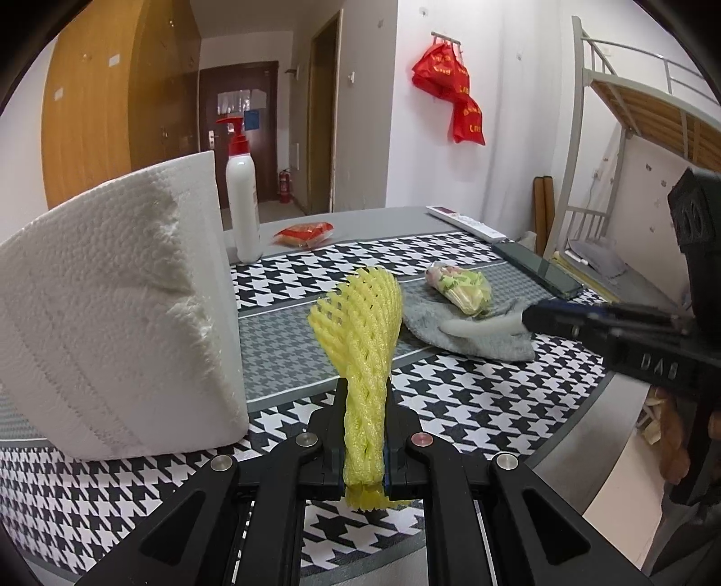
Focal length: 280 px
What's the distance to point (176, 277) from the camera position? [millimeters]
87 mm or so.

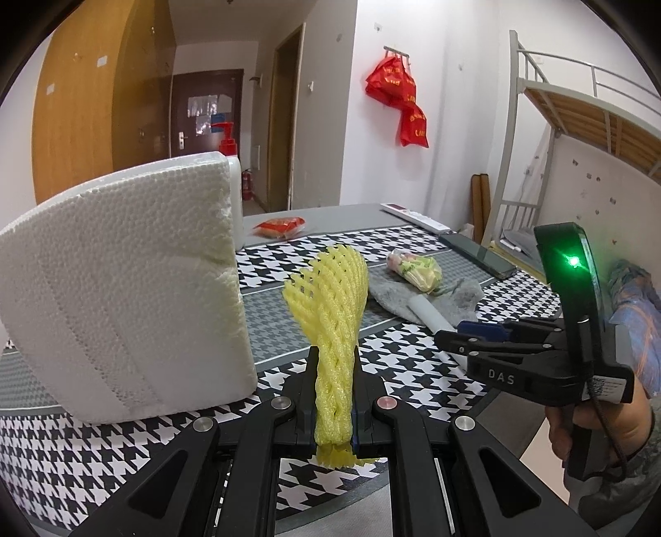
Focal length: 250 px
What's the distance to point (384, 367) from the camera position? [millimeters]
210 mm or so.

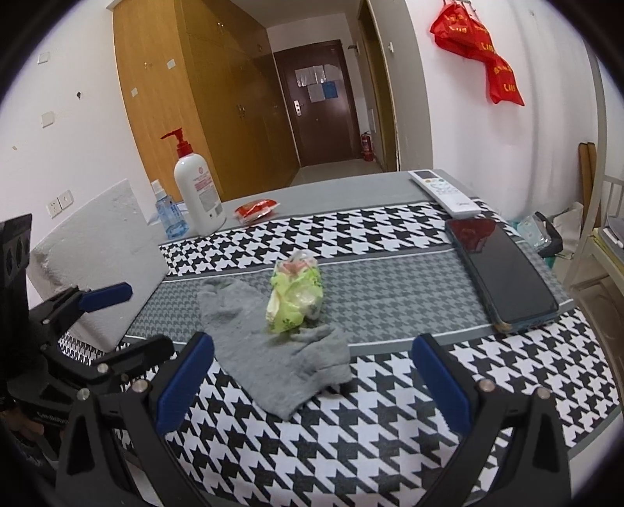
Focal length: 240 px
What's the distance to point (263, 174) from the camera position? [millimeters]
2150 mm or so.

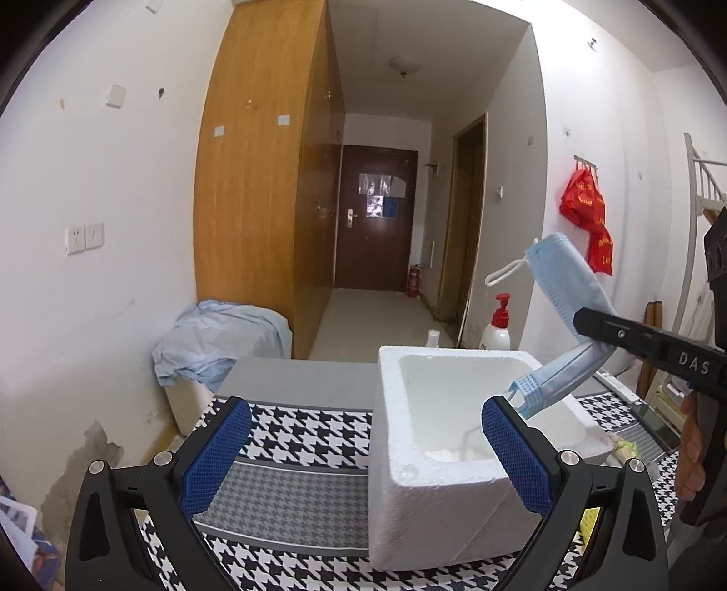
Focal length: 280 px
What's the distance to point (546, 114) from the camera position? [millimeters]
968 mm or so.

